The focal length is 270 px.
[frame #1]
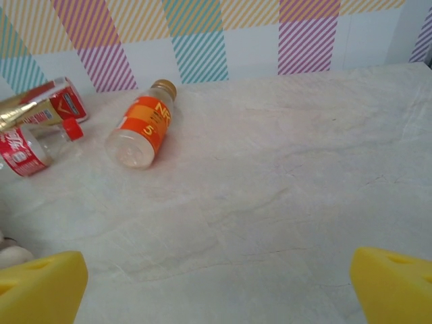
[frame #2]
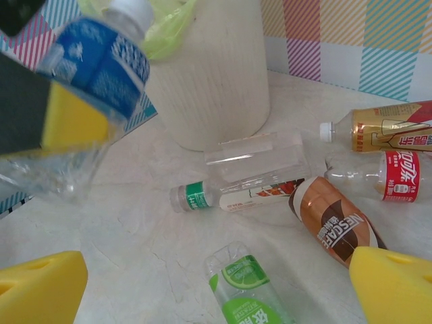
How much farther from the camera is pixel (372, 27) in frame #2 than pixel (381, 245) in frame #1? 8.1 inches.
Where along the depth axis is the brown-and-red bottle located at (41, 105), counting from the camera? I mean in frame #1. 15.2 inches.
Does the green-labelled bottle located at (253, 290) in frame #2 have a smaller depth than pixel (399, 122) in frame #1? Yes.
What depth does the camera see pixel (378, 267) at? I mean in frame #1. 3.0 inches.
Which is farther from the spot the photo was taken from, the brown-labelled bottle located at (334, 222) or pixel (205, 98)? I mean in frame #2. Pixel (205, 98).
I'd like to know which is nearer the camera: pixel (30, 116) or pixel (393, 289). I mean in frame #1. Pixel (393, 289).
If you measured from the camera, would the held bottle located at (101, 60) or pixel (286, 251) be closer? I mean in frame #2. The held bottle located at (101, 60).
